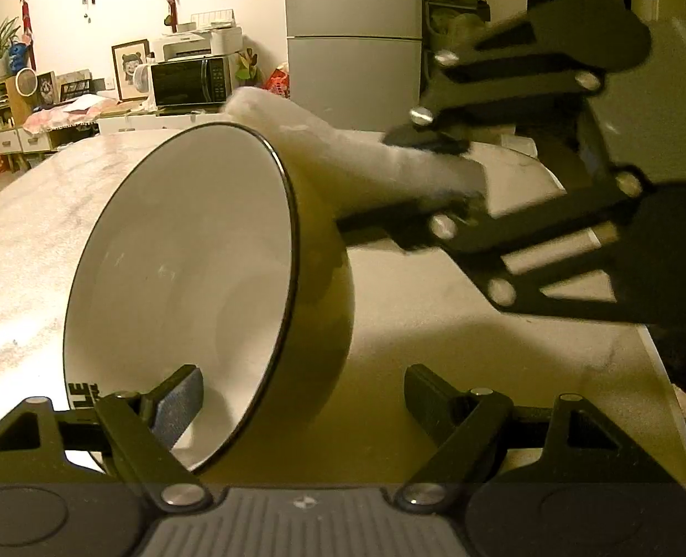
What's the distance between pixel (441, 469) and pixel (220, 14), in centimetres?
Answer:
approx 226.7cm
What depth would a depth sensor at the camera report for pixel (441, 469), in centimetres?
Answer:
Roughly 6.7cm.
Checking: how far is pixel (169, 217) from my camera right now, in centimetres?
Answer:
Pixel (169, 217) sits about 15.9cm away.
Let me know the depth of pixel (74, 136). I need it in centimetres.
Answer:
Depth: 202.1cm.
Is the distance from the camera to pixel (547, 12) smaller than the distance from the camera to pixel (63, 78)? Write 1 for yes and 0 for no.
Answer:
1
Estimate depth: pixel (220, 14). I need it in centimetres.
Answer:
173.9cm or so.
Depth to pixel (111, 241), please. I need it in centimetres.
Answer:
Its depth is about 15.7cm.
